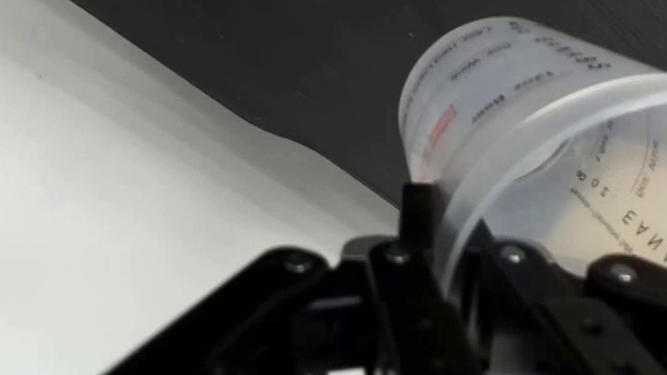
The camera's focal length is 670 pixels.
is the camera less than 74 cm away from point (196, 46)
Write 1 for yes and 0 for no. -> 1
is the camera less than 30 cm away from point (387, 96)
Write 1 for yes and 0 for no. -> 0
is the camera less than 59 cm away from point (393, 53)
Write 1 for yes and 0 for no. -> 1
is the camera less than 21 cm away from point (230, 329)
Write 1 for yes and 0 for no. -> 1
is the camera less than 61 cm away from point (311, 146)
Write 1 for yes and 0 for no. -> 1
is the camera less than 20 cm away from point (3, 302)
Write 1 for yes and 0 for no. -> 0
